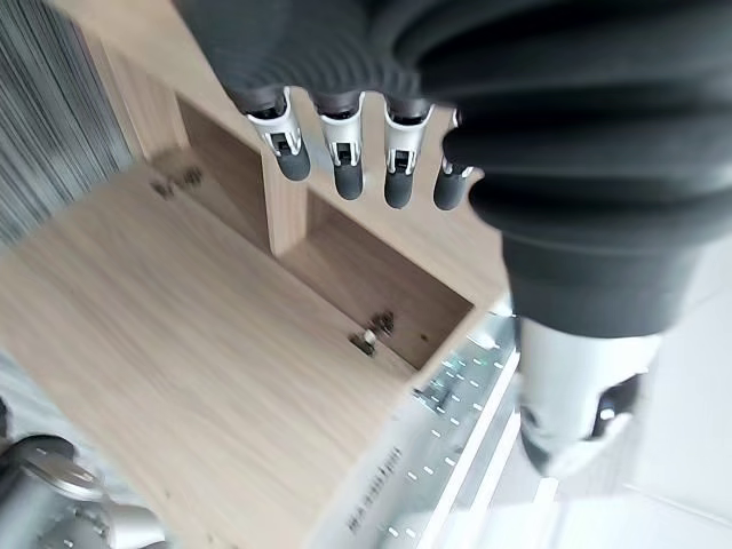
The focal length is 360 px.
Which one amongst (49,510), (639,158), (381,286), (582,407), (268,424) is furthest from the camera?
(381,286)

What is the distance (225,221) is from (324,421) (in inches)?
18.02

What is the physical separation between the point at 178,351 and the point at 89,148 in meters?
0.503

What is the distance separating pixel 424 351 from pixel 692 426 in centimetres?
129.4

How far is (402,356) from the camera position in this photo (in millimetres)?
676

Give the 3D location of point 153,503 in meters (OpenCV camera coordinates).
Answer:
(-0.327, 0.309, 0.531)

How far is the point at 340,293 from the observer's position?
71.9 cm

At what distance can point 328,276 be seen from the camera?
0.733 meters

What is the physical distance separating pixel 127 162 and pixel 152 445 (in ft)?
1.970

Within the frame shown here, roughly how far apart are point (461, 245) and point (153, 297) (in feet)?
1.875

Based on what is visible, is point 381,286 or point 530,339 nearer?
point 530,339

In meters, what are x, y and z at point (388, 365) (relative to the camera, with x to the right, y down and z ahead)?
(0.025, 0.130, 0.664)

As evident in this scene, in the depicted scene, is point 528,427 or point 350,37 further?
point 528,427

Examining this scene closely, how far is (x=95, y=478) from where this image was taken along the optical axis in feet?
0.949

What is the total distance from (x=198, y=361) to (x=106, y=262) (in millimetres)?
274

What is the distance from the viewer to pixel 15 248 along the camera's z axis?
0.671 m

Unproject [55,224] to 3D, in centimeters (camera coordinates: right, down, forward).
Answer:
(-62.5, -13.9, 70.0)

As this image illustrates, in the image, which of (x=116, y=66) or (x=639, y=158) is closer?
(x=639, y=158)

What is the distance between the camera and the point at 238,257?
721mm

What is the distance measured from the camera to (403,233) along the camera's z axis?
1.487 feet

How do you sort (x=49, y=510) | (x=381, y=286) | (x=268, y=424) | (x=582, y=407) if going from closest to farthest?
1. (x=582, y=407)
2. (x=49, y=510)
3. (x=268, y=424)
4. (x=381, y=286)

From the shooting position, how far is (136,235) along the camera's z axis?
71.2cm

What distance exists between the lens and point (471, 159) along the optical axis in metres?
0.063
